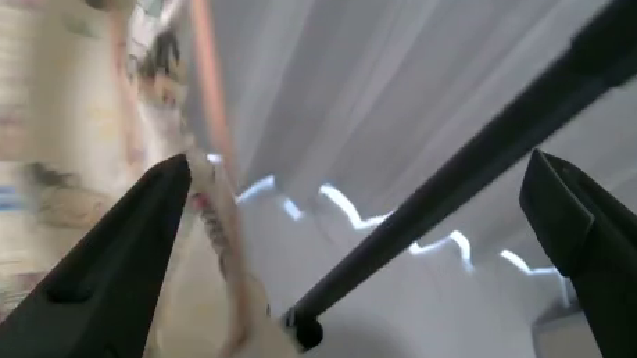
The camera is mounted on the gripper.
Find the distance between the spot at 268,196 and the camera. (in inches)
50.2 in.
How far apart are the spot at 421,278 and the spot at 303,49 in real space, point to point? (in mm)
803 mm.
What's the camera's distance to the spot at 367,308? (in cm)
122.5 cm.
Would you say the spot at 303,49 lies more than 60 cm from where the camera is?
Yes.
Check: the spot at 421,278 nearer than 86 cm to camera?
No.
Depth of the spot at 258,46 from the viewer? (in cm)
84.7 cm.
